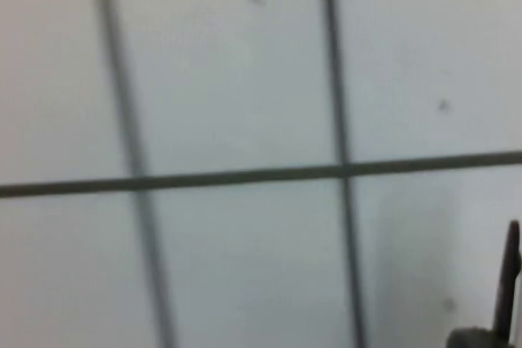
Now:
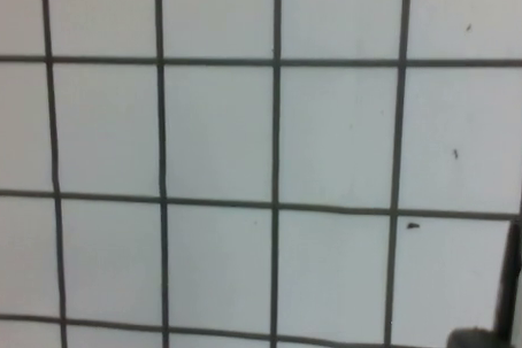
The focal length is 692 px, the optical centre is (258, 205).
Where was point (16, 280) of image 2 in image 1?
out of view
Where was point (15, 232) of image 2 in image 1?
out of view
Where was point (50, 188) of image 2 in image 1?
out of view
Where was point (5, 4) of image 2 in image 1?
out of view
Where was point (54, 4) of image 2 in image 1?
out of view
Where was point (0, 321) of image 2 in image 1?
out of view
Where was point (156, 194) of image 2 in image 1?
hidden
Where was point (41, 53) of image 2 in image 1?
out of view
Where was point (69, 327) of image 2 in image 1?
out of view
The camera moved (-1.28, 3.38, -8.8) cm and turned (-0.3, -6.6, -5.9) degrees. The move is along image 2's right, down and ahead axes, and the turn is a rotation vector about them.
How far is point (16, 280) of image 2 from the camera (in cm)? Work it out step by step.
In image 1: out of view, so can't triangulate
Estimated depth ≈ 41.0 cm
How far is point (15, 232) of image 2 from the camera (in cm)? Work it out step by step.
In image 1: out of view, so can't triangulate
Estimated depth ≈ 40.2 cm
